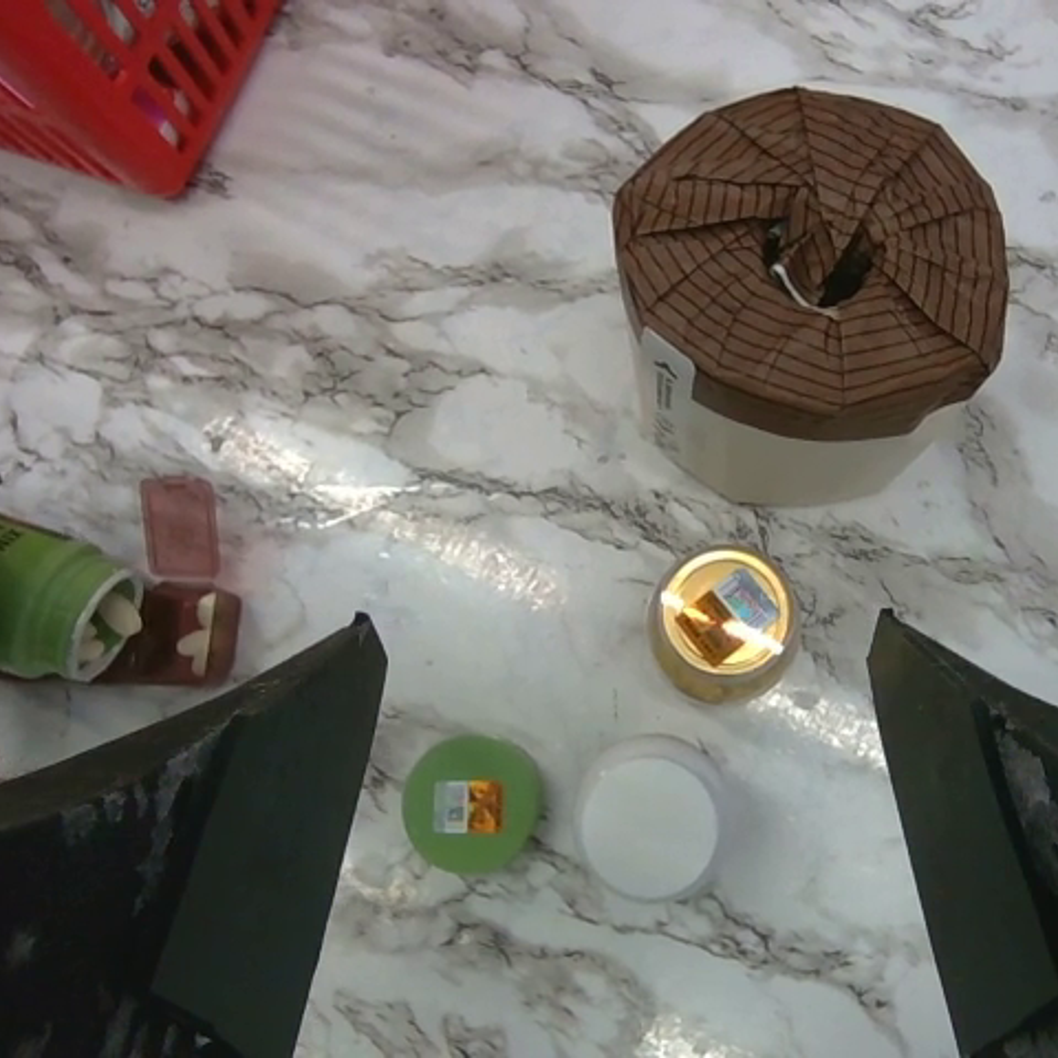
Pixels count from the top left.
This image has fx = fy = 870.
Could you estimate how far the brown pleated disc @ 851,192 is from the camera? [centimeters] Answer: Estimated at 25.1 centimeters.
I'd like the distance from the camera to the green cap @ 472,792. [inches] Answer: Looks like 12.3 inches.
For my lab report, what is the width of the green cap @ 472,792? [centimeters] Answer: 5.0 centimeters or so.
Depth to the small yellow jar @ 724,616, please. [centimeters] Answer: 24.7 centimeters from the camera.
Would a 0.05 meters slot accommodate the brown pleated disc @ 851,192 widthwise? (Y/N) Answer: N
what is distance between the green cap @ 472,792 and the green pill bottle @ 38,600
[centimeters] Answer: About 15.6 centimeters.
